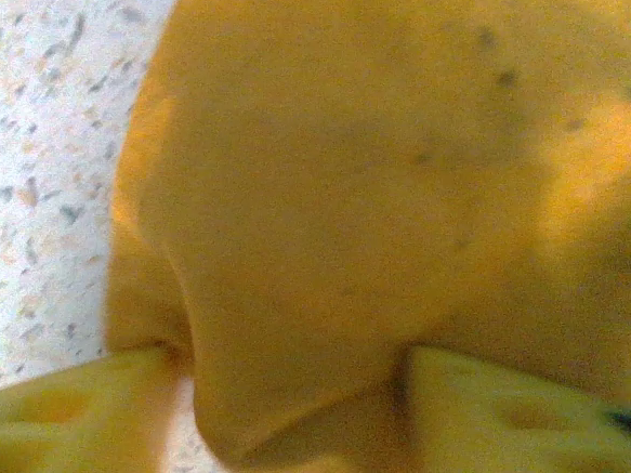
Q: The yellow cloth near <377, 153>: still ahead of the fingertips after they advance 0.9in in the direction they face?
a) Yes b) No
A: b
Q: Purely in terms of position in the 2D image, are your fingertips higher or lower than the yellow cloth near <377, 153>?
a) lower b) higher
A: a
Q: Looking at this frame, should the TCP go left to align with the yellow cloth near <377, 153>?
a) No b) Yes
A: a
